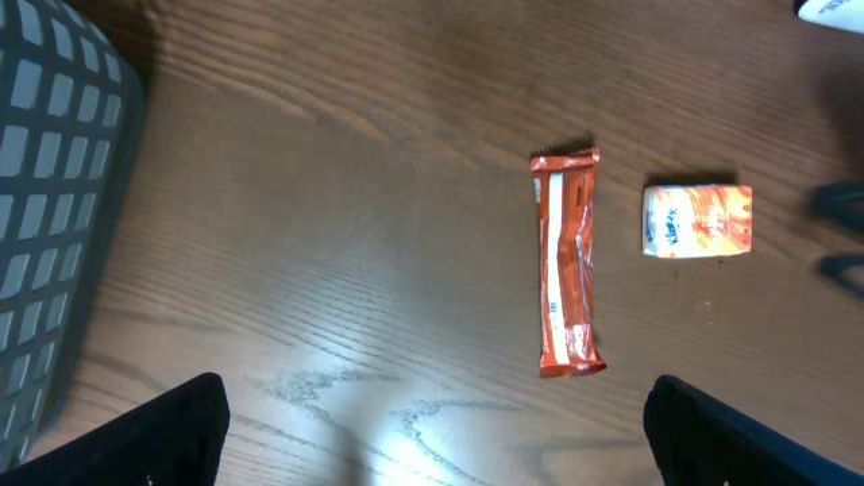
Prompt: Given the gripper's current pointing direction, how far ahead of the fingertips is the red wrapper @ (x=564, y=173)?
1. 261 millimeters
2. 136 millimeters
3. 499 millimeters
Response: 1

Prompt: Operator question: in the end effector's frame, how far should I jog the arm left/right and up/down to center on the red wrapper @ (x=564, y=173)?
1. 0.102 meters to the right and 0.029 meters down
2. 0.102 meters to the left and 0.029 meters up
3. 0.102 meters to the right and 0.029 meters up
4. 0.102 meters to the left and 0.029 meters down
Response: 1

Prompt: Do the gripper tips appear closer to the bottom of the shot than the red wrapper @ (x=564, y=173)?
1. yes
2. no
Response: 1

